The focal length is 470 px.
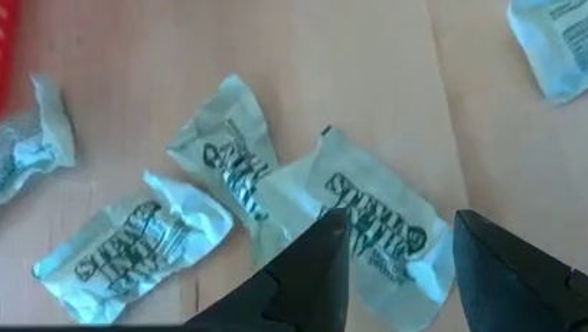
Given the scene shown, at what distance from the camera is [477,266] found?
85mm

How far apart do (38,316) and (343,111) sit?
0.362 feet

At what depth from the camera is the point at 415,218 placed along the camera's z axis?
12.4 cm

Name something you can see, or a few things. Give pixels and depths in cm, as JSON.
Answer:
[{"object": "sachet", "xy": [402, 273], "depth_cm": 12.1}]

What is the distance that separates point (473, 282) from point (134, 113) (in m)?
0.12

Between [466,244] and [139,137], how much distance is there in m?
0.11

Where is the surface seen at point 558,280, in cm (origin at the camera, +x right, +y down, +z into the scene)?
(4.0, 1.7, 6.6)

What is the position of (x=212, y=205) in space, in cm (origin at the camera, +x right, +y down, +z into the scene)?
(-2.2, 1.1, 13.4)

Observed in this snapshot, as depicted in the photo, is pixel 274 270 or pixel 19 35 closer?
pixel 274 270

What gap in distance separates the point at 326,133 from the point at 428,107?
3.1cm

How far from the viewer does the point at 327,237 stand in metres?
0.09

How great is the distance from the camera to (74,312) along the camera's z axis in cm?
14.5

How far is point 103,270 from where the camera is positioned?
0.463 ft

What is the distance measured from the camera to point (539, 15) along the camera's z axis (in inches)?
4.68

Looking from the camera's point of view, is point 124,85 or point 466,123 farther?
point 124,85

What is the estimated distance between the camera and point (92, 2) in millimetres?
165

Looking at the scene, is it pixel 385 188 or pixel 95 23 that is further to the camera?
pixel 95 23

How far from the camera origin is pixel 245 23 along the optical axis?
5.90 inches
